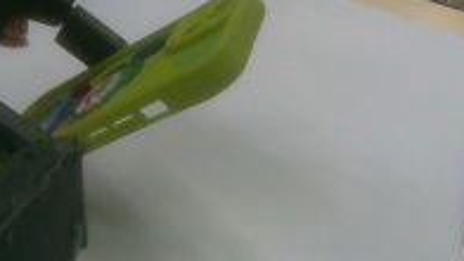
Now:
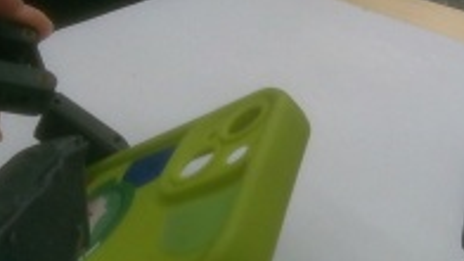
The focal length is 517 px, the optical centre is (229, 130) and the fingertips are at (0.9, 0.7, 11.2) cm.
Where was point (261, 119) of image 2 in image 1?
[233, 1]
